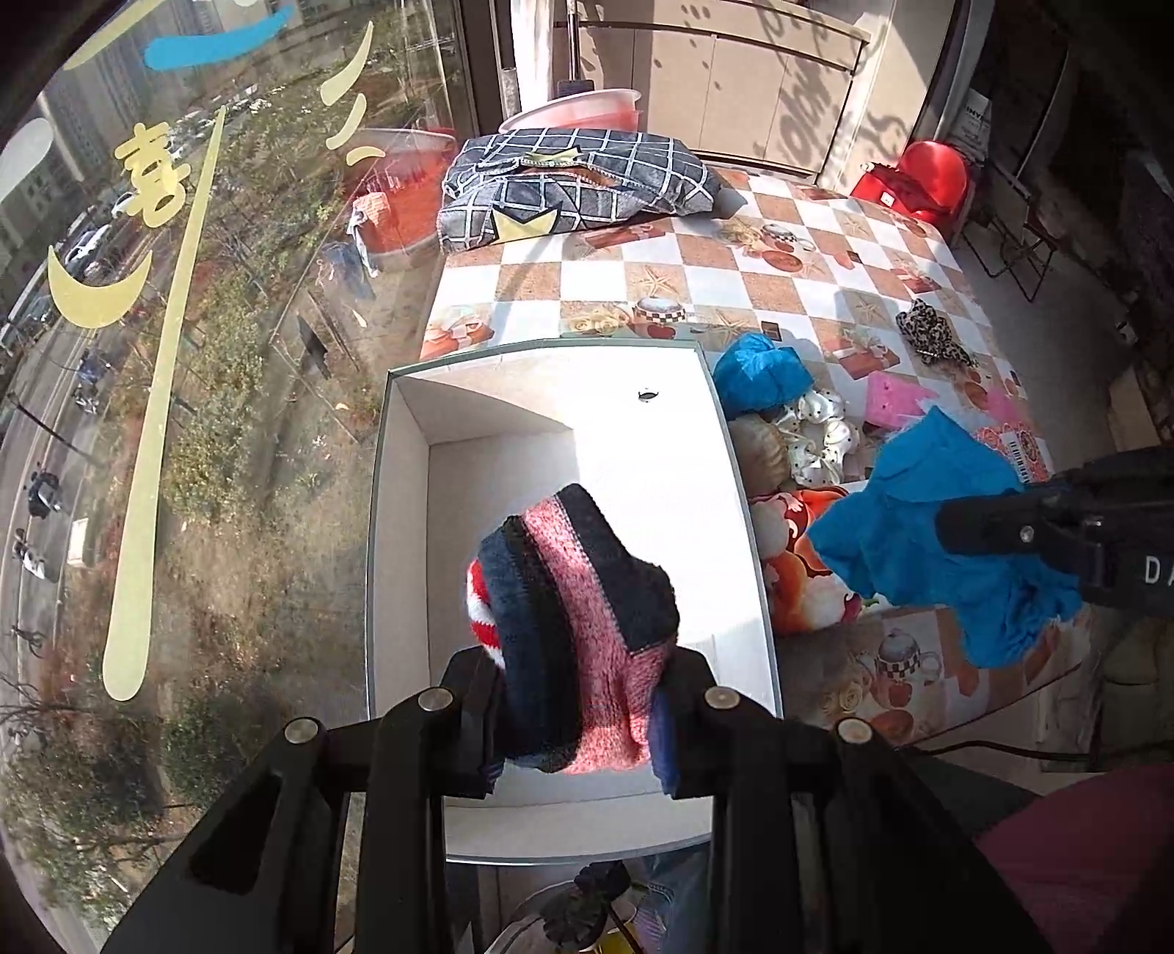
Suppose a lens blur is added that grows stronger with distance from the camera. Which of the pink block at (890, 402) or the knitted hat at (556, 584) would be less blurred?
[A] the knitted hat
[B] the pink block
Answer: A
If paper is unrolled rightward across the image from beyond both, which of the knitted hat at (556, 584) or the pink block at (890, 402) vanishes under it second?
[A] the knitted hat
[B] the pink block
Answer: B
